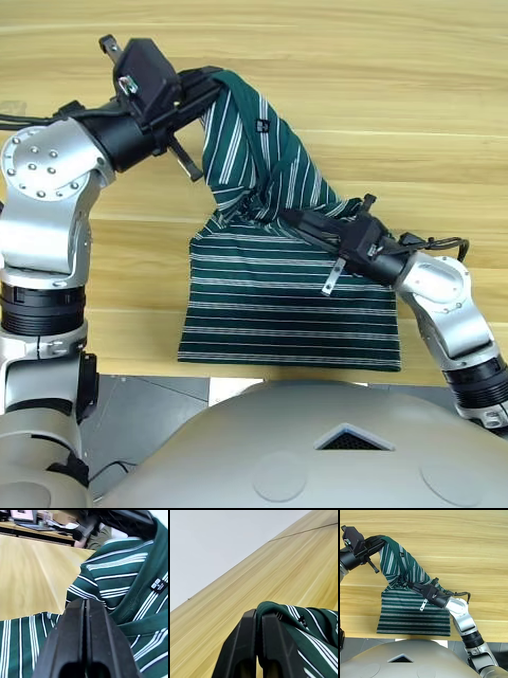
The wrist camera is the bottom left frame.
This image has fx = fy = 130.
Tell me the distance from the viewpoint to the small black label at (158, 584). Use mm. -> 143
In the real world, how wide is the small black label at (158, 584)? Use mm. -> 13
